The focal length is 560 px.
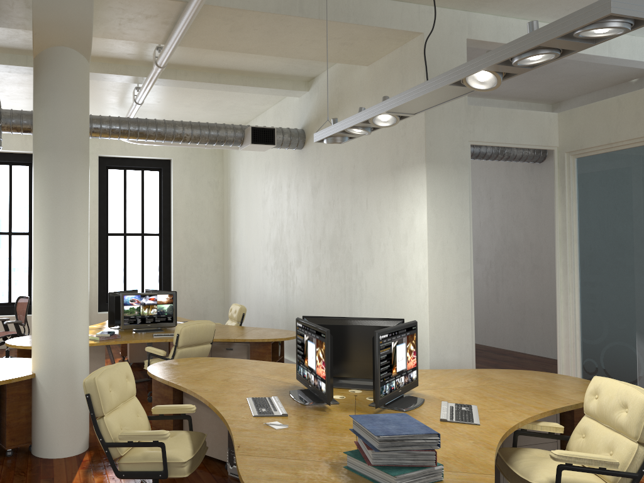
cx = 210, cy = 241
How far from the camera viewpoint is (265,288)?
10081 mm

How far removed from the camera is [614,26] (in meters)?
2.63

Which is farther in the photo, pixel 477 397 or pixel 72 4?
pixel 72 4

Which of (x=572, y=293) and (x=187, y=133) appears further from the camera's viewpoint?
(x=187, y=133)

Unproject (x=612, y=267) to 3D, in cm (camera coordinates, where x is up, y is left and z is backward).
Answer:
(-27, -419, -581)

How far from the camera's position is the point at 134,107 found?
831cm

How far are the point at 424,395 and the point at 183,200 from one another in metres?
8.56

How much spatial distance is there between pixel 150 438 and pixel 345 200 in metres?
4.79

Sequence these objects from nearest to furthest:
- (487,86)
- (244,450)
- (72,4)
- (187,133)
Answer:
(244,450) < (487,86) < (72,4) < (187,133)

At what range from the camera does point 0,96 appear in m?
9.13

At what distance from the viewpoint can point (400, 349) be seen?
13.1ft

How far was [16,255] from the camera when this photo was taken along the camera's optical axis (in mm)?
17699

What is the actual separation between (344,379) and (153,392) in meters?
1.77

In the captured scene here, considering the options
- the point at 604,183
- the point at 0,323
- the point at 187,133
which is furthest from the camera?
the point at 0,323

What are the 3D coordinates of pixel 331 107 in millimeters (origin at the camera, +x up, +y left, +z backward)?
(1870, -1679, -7768)

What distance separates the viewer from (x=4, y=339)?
917 centimetres

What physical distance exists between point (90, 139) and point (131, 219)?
8375 mm

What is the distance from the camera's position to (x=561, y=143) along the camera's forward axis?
6295 millimetres

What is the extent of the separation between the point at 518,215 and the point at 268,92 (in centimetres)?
557

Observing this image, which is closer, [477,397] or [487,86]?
[487,86]

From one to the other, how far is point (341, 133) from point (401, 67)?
6.08 feet

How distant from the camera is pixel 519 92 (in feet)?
29.6

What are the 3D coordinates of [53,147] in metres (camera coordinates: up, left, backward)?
(0.85, 1.42, -5.05)
